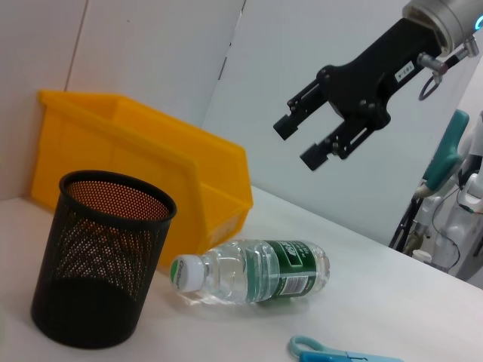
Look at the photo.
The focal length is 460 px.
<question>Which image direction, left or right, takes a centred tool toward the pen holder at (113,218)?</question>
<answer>left</answer>
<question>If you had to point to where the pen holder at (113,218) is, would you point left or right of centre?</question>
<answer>left</answer>
